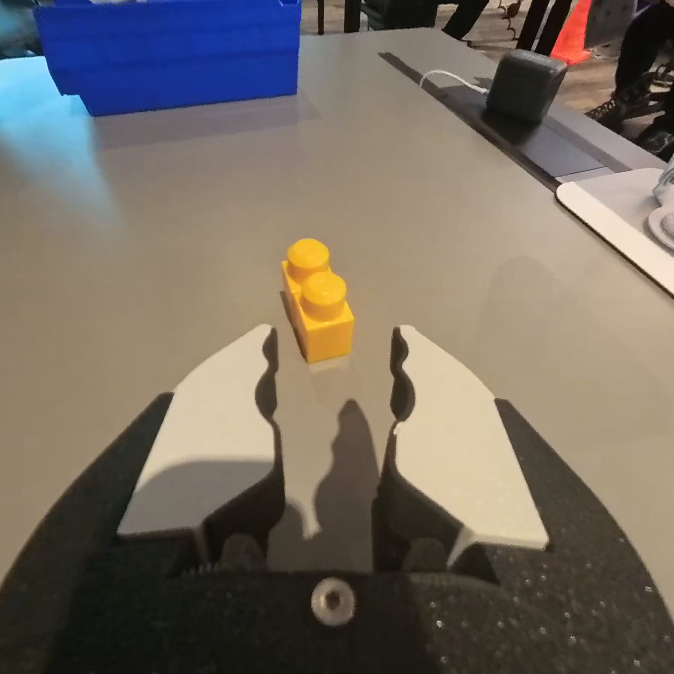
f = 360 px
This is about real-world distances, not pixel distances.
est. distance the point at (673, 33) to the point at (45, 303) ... 282 cm
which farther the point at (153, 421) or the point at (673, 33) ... the point at (673, 33)
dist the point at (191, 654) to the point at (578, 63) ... 421 cm
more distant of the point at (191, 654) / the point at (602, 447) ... the point at (602, 447)
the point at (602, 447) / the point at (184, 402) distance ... 24 cm
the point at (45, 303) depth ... 27 cm
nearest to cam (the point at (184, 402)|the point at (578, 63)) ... the point at (184, 402)
